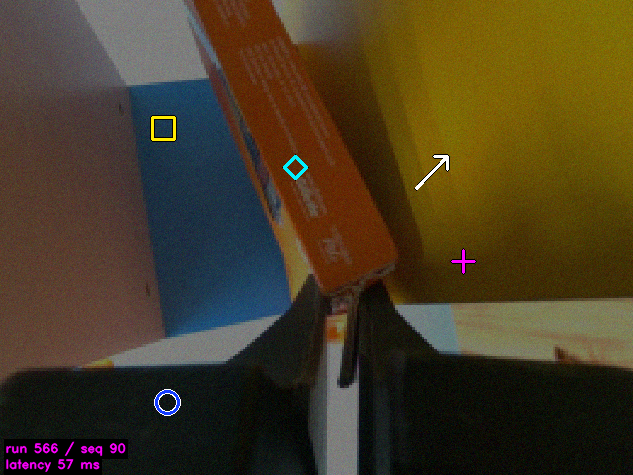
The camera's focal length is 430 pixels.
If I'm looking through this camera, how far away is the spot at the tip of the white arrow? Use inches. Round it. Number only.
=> 4
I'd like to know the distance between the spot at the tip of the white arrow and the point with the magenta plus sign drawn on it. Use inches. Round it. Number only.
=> 1
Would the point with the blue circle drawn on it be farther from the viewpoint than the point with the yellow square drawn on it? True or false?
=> False
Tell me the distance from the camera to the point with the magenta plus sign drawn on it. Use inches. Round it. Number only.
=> 4
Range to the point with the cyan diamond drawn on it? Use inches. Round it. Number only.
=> 5
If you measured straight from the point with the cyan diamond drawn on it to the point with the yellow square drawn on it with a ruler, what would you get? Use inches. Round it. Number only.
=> 10
